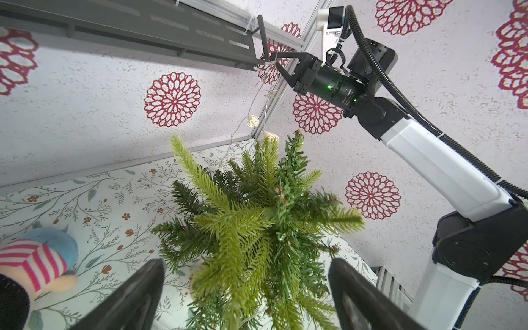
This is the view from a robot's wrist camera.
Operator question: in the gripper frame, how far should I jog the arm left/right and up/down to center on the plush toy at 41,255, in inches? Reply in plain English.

Aligning the claw with the plush toy at 41,255 in the gripper frame takes 12.6 inches left and 6.2 inches down.

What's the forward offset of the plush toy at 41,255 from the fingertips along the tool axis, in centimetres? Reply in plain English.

The approach depth from the fingertips to the plush toy at 41,255 is about 12.9 centimetres.

